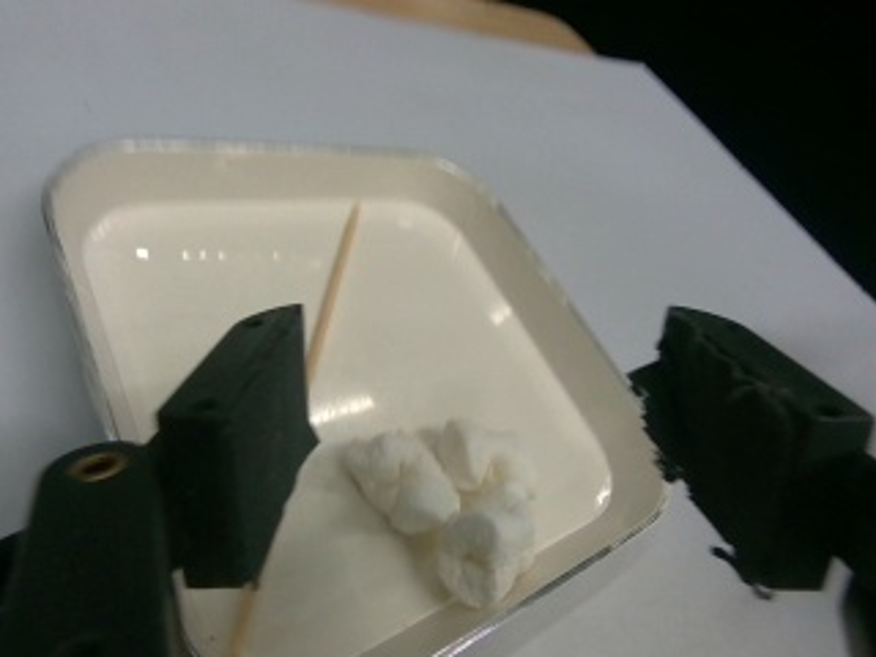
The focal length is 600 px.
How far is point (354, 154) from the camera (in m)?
0.21
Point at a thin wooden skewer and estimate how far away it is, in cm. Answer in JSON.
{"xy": [247, 606], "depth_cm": 12.4}
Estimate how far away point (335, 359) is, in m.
0.17
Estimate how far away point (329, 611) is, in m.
0.13
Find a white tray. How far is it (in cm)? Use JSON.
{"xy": [195, 225], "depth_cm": 17.8}
